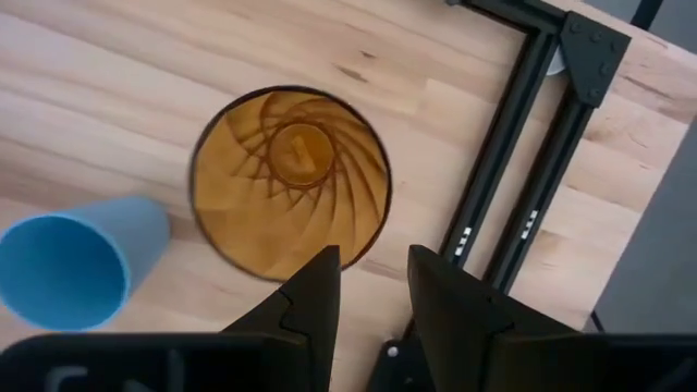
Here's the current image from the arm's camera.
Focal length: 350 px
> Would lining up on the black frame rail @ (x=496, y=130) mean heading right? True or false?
True
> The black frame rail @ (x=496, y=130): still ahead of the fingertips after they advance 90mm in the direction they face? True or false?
True
